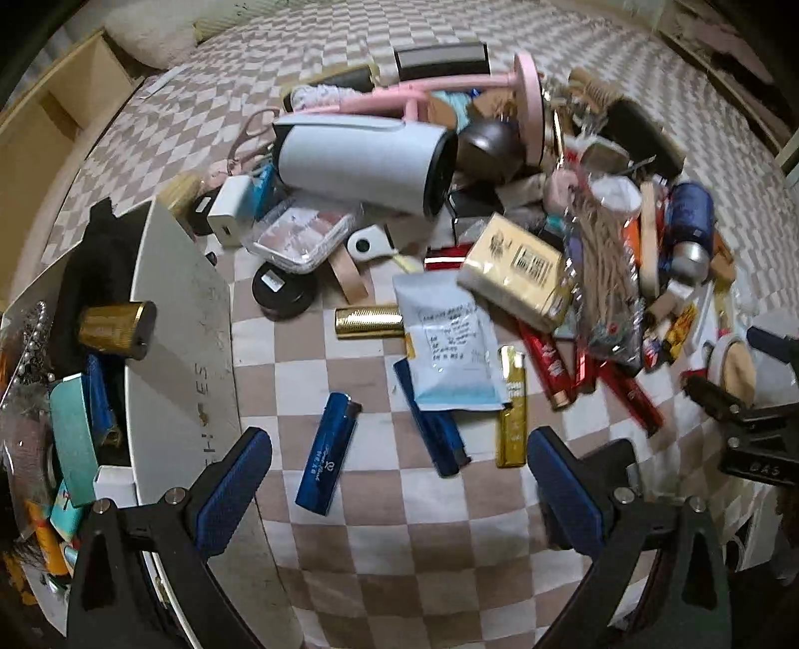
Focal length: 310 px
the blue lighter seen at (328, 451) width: 22 millimeters
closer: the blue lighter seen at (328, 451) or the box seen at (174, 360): The box
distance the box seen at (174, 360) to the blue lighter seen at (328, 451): 106 millimeters
